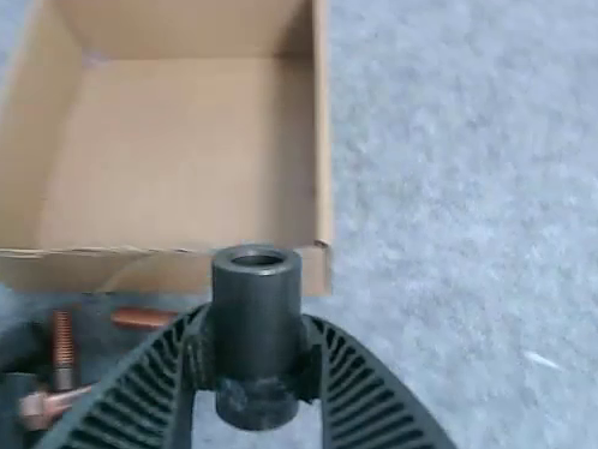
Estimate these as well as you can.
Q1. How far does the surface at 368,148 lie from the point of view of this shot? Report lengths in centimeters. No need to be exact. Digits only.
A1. 29

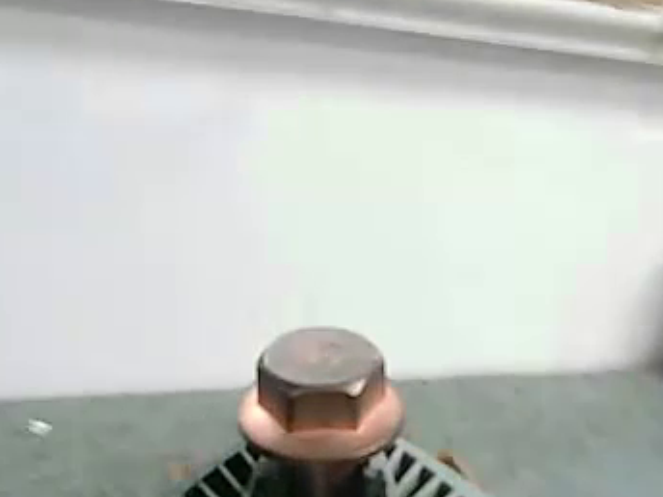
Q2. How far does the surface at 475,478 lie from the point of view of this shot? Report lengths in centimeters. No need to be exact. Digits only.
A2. 53

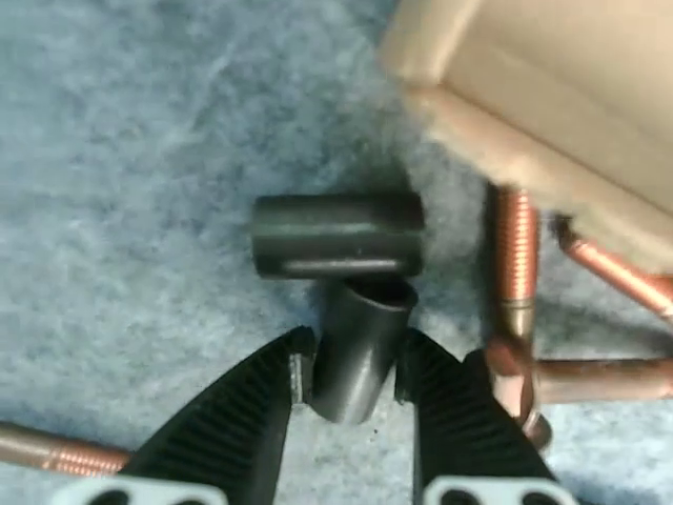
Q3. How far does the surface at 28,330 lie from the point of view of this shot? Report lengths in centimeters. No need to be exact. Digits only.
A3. 12

